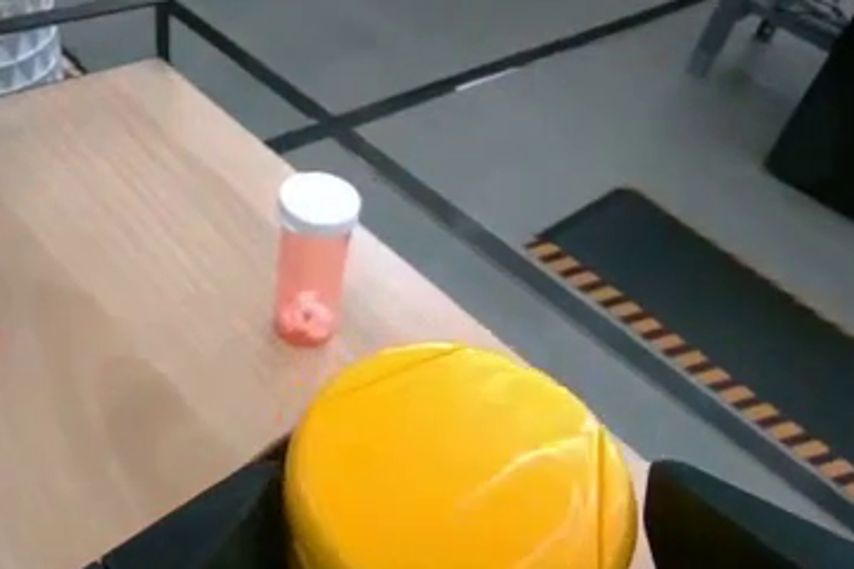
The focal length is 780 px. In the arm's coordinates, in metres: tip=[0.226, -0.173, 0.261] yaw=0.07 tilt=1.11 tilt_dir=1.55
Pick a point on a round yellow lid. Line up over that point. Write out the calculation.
Round yellow lid: pixel (461, 501)
Where the gripper would land: (484, 506)
Error right in the picture ≈ -0.008 m
Error up in the picture ≈ -0.010 m
Picture right, in the arm's axes = (cos(yaw), sin(yaw)) = (cos(0.07), sin(0.07)) = (0.998, 0.070)
Picture up, in the arm's axes = (-sin(yaw), cos(yaw)) = (-0.070, 0.998)
Move = error right × picture right + error up × picture up = -0.008 × (0.998, 0.070) + (-0.010) × (-0.070, 0.998) = (-0.007, -0.011) m
Goal = tip + move = (0.226, -0.173) + (-0.007, -0.011) = (0.219, -0.184) m
Distance to move = √((-0.007)² + (-0.011)²) = 0.013 m
Lined up before the move (within 0.02 m)? 0.013 < 0.02, so yes
